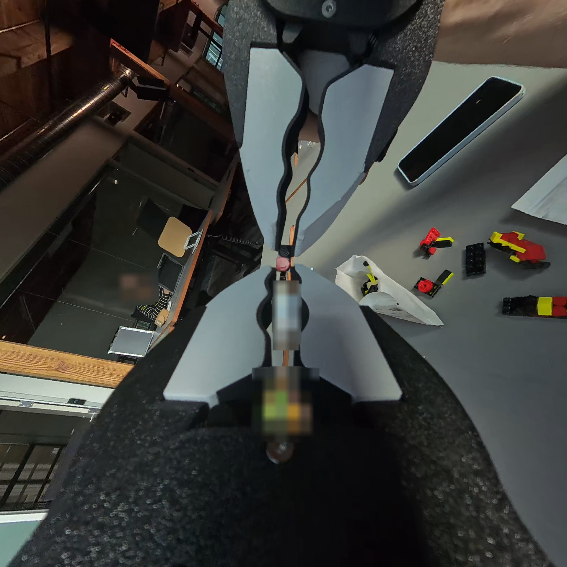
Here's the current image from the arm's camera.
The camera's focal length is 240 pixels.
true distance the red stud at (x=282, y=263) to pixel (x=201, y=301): 249.8 cm
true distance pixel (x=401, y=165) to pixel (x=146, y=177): 568.8 cm
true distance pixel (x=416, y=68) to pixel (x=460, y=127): 33.7 cm
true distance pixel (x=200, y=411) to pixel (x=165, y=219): 236.7 cm
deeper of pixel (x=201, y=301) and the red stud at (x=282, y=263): pixel (x=201, y=301)
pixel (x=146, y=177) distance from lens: 483.7 cm
